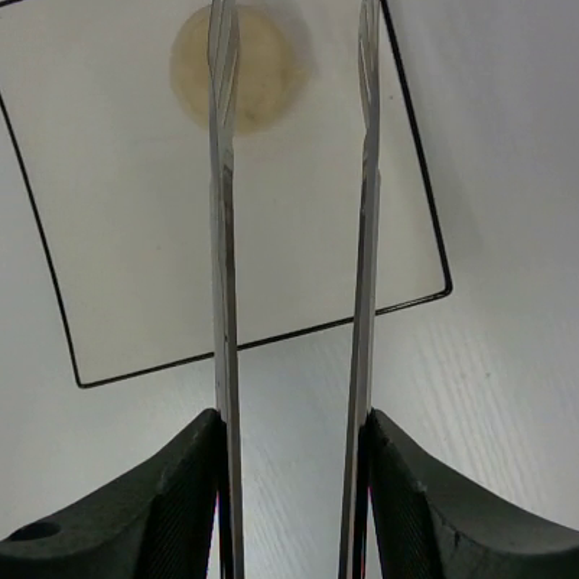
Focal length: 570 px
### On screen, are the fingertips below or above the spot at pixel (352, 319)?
below

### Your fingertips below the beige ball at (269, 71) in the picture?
yes

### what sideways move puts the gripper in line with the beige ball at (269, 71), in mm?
left: 12mm

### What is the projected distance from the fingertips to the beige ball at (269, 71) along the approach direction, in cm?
22.2cm

